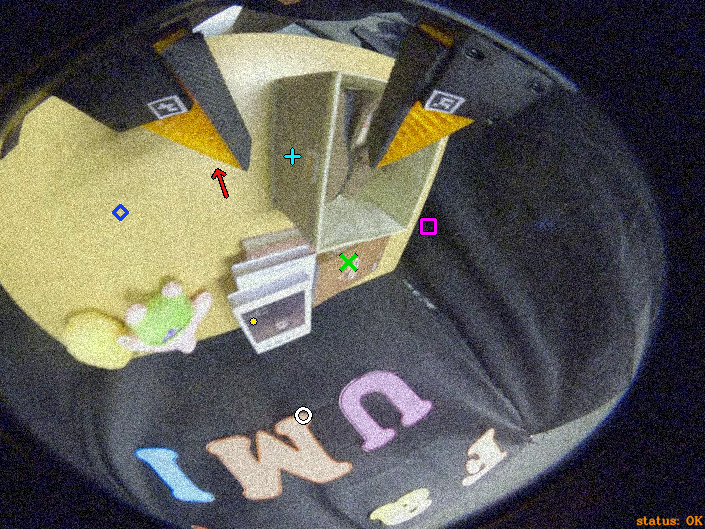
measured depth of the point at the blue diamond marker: 23.5 centimeters
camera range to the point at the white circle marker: 63.2 centimeters
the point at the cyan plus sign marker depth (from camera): 28.5 centimeters
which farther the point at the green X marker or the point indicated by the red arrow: The point at the green X marker
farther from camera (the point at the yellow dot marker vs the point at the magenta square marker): The point at the magenta square marker
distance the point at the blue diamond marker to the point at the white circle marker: 80.5 centimeters
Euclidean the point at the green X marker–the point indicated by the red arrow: 39.4 centimeters
